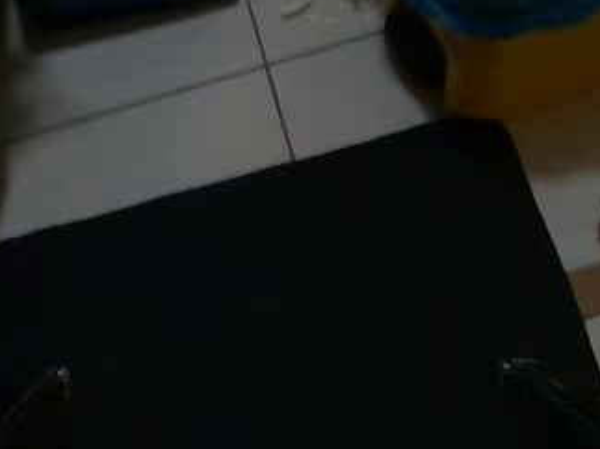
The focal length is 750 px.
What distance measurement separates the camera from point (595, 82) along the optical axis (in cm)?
81.4

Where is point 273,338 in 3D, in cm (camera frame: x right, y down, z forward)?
(-2.7, 11.3, 74.7)

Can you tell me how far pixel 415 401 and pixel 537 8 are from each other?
1.156ft

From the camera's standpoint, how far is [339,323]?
2.448 feet

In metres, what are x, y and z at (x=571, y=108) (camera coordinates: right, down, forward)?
(0.279, -0.120, 0.822)

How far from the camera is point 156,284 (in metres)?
0.788

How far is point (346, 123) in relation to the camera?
0.844 metres

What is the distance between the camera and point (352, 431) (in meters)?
0.699

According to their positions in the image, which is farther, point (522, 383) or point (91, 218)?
point (91, 218)

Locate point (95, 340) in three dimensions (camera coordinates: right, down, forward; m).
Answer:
(-0.214, 0.121, 0.769)

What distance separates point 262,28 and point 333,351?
40.5cm

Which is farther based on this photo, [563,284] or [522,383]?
[563,284]

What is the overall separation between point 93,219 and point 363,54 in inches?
14.10

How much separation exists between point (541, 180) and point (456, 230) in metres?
0.102

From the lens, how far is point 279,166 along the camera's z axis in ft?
2.725

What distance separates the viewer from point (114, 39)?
931mm

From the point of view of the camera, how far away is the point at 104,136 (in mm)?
874

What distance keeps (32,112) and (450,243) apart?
0.519 metres

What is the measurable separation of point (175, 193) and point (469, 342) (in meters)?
0.347

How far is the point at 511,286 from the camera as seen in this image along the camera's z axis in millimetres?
743
